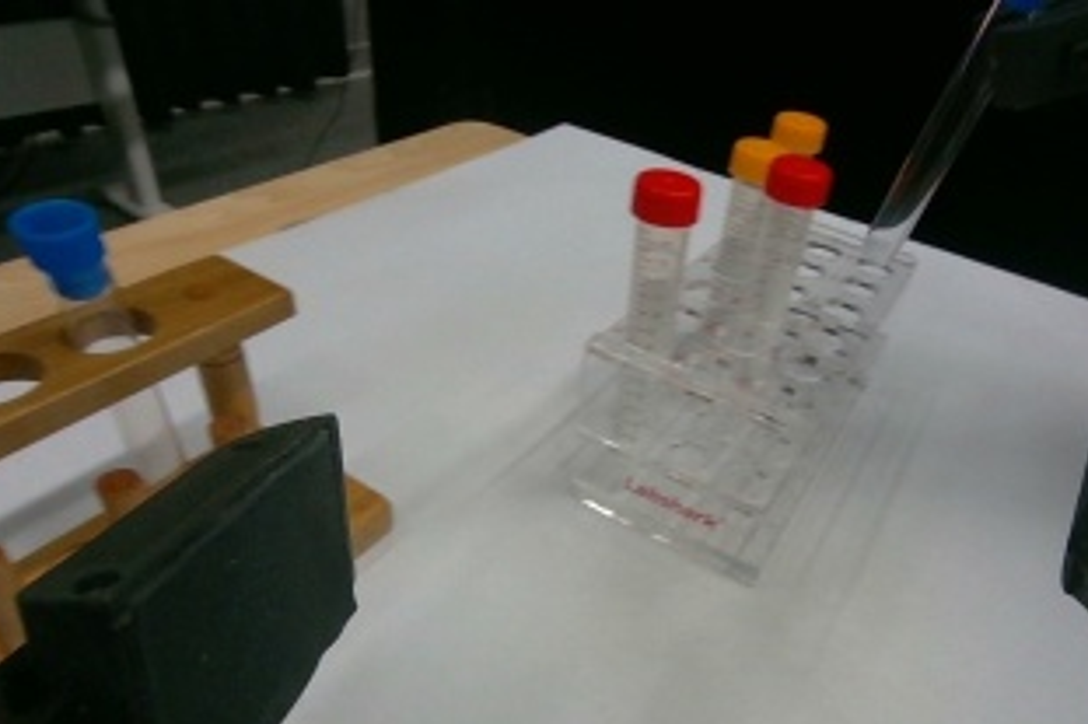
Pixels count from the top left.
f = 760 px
Q1. How wide is the blue cap at column 50, row 225, for grasping purposes? Reply in plain English.
A1. 1.5 cm, roughly.

Q2. Range to the blue cap at column 50, row 225? Reply in plain English.
A2. The blue cap at column 50, row 225 sits about 17.4 cm away.

Q3. Camera distance of the wooden tube rack? Reply in plain English.
A3. It's about 21.8 cm away.

